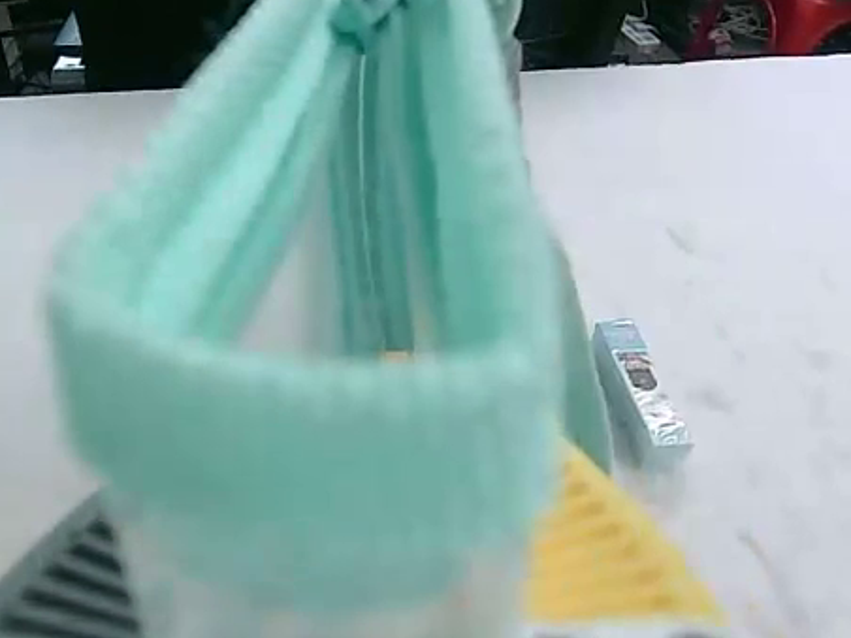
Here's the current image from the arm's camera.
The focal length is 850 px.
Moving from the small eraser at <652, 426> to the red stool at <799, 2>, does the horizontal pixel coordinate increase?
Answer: yes
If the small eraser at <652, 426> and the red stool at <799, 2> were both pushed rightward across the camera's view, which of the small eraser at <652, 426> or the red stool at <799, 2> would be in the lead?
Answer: the red stool
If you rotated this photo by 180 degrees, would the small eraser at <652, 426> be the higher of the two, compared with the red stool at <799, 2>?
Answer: yes
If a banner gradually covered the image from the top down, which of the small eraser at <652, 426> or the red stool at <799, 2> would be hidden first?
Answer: the red stool
